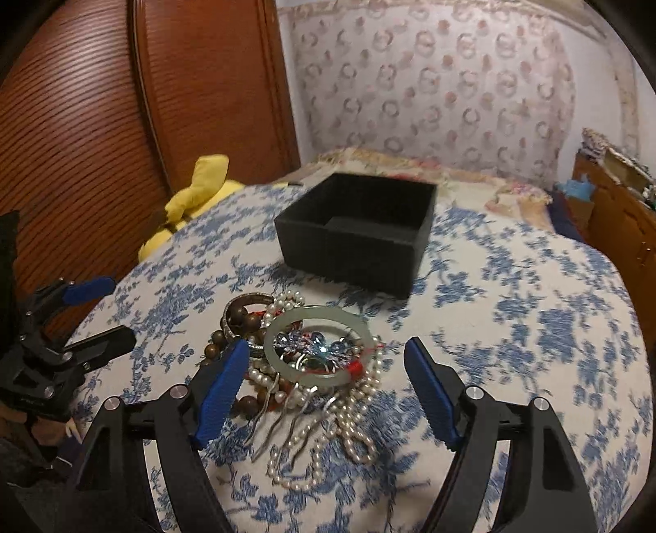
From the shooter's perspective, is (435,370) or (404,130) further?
(404,130)

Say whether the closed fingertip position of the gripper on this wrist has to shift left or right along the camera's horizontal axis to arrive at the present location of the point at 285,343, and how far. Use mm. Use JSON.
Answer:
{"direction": "left", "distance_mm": 28}

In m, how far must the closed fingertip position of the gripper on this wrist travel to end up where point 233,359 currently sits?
0.055

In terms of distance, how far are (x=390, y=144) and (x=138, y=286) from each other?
209.2cm

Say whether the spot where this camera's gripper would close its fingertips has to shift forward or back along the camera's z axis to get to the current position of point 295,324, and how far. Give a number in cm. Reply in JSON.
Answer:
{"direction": "forward", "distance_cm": 5.4}

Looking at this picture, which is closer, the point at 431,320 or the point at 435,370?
the point at 435,370

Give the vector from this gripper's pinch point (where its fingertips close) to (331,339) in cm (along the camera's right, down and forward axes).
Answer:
(0.2, 1.1, 5.8)

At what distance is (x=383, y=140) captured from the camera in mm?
1859

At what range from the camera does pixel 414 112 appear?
1583 millimetres

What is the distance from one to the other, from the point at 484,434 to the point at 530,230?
33.0 centimetres

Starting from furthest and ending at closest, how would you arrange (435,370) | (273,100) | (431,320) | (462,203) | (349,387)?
(273,100) → (462,203) → (431,320) → (349,387) → (435,370)

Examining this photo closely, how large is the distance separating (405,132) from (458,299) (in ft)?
6.579

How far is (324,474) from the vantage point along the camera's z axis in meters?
0.114

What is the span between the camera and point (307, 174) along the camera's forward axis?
3.792 feet

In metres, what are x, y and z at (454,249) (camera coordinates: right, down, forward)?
(0.137, -0.029, 0.246)

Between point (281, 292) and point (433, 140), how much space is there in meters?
2.025

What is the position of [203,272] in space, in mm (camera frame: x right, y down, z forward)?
(-144, -4, 271)

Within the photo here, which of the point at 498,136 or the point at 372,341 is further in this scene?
the point at 498,136

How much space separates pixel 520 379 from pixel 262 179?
50.64 inches

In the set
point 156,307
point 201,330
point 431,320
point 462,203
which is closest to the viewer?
point 431,320

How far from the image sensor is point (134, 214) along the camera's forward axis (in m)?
0.662

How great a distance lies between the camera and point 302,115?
1957 mm

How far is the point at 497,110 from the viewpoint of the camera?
4.076ft

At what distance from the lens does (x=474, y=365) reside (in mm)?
150

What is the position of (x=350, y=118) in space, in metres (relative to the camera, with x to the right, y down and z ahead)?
(0.200, -1.346, 1.840)

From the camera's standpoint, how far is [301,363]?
0.147m

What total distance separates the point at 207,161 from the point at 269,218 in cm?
40.4
